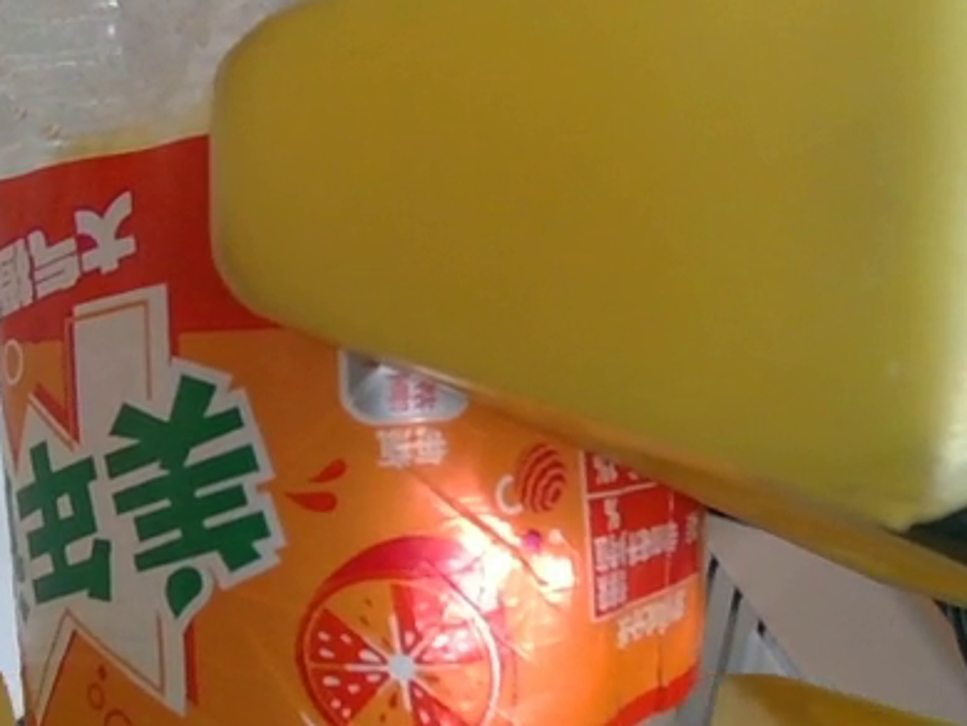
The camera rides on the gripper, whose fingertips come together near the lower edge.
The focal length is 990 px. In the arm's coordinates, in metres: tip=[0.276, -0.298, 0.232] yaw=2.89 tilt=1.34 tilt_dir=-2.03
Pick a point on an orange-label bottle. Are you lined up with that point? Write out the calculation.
Orange-label bottle: pixel (319, 588)
Spot straight below the gripper: (360, 721)
Offset right in the image ~ -0.022 m
Offset up in the image ~ -0.005 m, after correcting for the viewing angle (in raw pixels, the point is above the landing spot)
Image right, in the arm's axes = (cos(yaw), sin(yaw)) = (cos(2.89), sin(2.89)) = (-0.969, 0.249)
Image up, in the arm's axes = (-sin(yaw), cos(yaw)) = (-0.249, -0.969)
Move = offset right * image right + offset up * image up = -0.022 * (-0.969, 0.249) + (-0.005) * (-0.249, -0.969) = (0.023, -0.001) m
Target = tip + move = (0.276, -0.298) + (0.023, -0.001) = (0.299, -0.299) m
Distance to move = sqrt(0.023**2 + (-0.001)**2) = 0.023 m
Lined up (within 0.02 m)? 0.023 >= 0.02, so no
